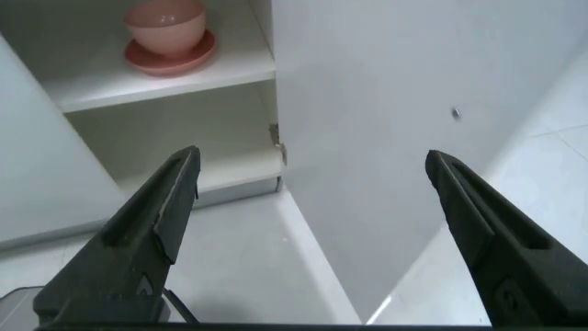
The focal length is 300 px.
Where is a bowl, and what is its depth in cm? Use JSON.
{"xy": [153, 17], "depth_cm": 56.4}
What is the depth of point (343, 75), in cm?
34.3
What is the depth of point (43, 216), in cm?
62.2
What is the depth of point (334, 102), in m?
0.382
